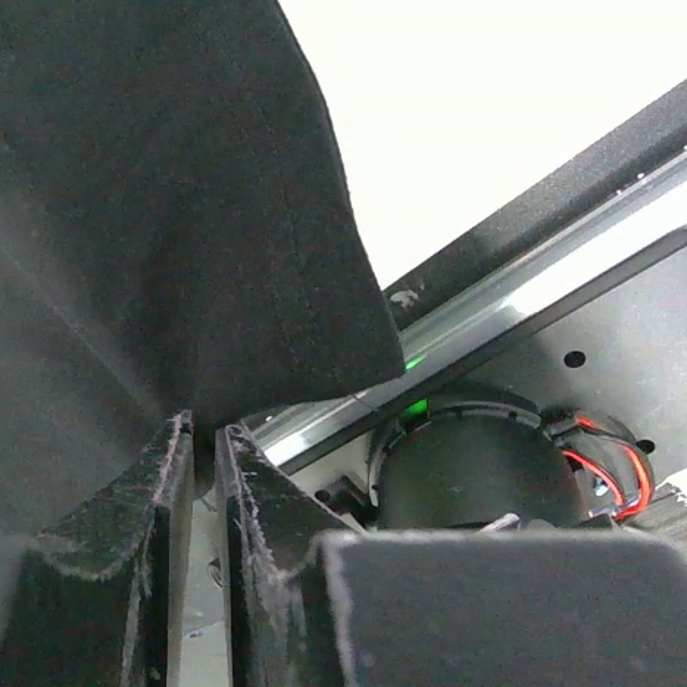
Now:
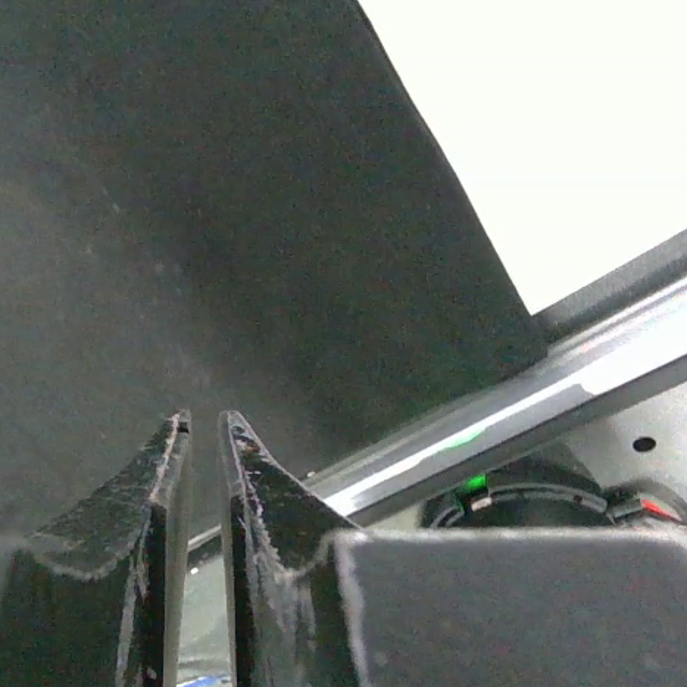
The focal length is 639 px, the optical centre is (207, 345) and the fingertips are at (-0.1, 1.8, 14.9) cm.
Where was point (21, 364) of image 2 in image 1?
out of view
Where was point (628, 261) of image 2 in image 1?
[544, 177]
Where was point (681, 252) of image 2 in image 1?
[604, 172]
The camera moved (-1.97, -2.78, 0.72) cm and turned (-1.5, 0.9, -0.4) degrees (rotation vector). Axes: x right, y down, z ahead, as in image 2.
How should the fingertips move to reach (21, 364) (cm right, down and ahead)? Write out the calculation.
Same point in image 1: out of view, so can't triangulate
Depth ≈ 24.7 cm
Right of the camera = (x - centre x) * depth / focal length = (21 - 207) * 24.7 / 639 = -7.2 cm
Down from the camera = (y - centre y) * depth / focal length = (364 - 345) * 24.7 / 639 = 0.7 cm
From the fingertips = (right, down, depth) - fingertips = (-7.2, 0.7, 24.7) - (-0.1, 1.8, 14.9) = (-7.1, -1.1, 9.8) cm
Would closing now pinch that exact spot? no
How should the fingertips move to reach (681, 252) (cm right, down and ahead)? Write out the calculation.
Same point in image 1: (604, 172)
Lens distortion: small
Without the rotation = (604, 172) rotated by (1.5, -0.9, 0.4) degrees = (594, 158)
Shift in y = 158 - 252 = -94 px
Pixels from centre = 158 - 345 = -187 px
Depth = (focal length * move down - pixels from centre * move ahead) / shift = (639 * (-2.78) - (-187) * 0.72) / (-94) = (-1776.42 - (-134.64)) / (-94) = -1641.78 / (-94) = 17.5 cm
Right of the camera ≈ 13.2 cm
Down from the camera ≈ -2.6 cm
From the fingertips = (right, down, depth) - fingertips = (13.2, -2.6, 17.5) - (-0.1, 1.8, 14.9) = (13.3, -4.4, 2.6) cm
Would closing now pinch that exact spot? no
